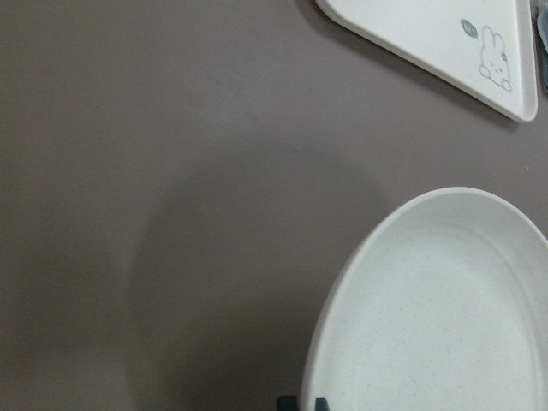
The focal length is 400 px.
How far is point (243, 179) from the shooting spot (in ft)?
0.738

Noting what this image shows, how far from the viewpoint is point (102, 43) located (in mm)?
193

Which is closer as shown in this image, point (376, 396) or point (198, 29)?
point (376, 396)

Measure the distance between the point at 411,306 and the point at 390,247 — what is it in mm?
34

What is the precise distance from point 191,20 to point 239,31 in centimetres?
3.0

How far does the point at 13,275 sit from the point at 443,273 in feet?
0.659

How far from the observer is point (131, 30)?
202 mm

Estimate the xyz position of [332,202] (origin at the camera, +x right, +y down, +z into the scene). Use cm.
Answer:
(3.8, -0.3, 25.9)

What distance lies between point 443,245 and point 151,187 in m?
0.152

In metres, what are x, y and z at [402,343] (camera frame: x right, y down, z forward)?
(0.062, 0.066, 0.194)

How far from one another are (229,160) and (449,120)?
0.222m

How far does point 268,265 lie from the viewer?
0.225 m

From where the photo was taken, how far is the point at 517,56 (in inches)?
17.62

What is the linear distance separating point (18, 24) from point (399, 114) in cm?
25.2

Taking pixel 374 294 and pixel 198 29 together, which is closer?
pixel 374 294

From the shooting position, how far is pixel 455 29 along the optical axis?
1.243 ft

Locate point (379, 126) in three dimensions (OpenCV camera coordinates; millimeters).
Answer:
(78, -61, 297)

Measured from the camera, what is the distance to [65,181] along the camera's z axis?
17.5 centimetres

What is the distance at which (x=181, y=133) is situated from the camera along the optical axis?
20.9cm

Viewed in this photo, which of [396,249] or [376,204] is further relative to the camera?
[376,204]

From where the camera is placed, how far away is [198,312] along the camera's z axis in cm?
20.0

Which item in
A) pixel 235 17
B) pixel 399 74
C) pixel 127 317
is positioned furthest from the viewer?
pixel 399 74

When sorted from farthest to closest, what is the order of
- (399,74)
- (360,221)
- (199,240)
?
(399,74)
(360,221)
(199,240)
